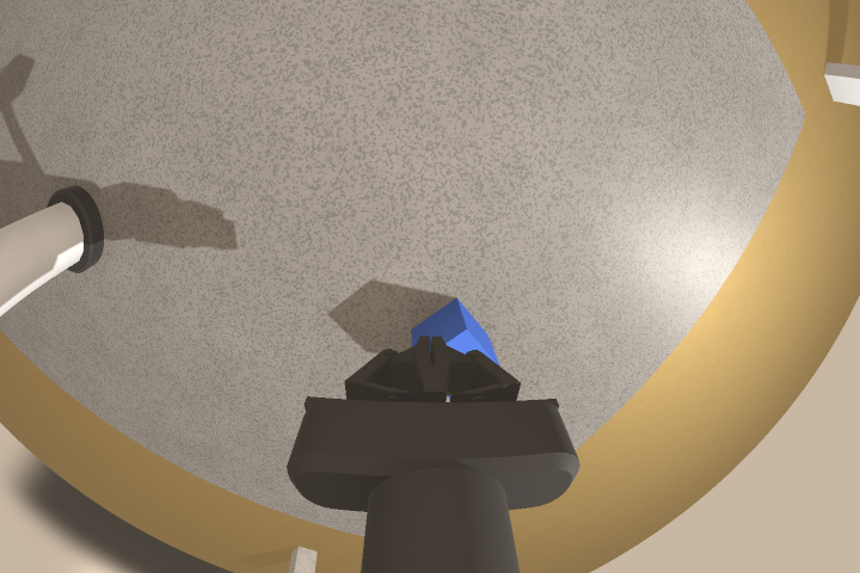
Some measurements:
Q1. Is point 283,5 on the left or right of the gripper as seen in the photo?
A1. left

Q2. Which is nearer the gripper: point 491,325, or point 587,418?
A2. point 491,325

Q3. What forward advance puts the fingertips level with point 283,5? (Unit: inches)
A3. 3.8 inches

Q4. To have my jaws aim straight at point 283,5, which way in my camera view: up or down?
A4. up

